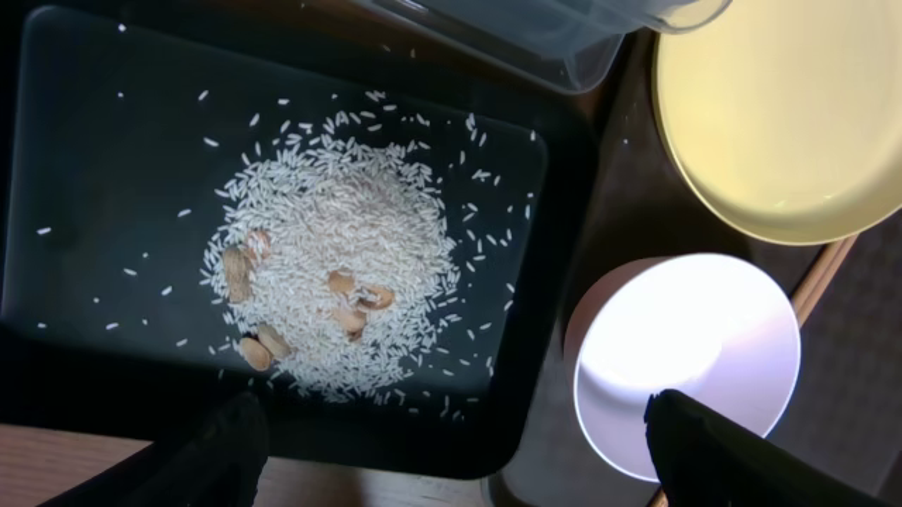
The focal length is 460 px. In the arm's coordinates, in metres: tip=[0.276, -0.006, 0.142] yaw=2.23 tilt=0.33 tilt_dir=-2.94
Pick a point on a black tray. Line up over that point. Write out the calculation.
Black tray: at (95, 380)
Spot straight below the gripper: (410, 273)
Offset right in the image ≈ -0.160 m
Offset up in the image ≈ -0.054 m
Image right, in the arm's axes = (cos(yaw), sin(yaw)) = (cos(2.23), sin(2.23)) = (-0.612, 0.790)
Image up, in the arm's axes = (-sin(yaw), cos(yaw)) = (-0.790, -0.612)
Move = offset right × image right + offset up × image up = -0.160 × (-0.612, 0.790) + (-0.054) × (-0.790, -0.612) = (0.141, -0.093) m
Target = tip + move = (0.276, -0.006) + (0.141, -0.093) = (0.417, -0.099) m
Distance to move = √(0.141² + (-0.093)²) = 0.169 m
Lined up to begin with (within 0.02 m)? 0.169 ≥ 0.02, so no
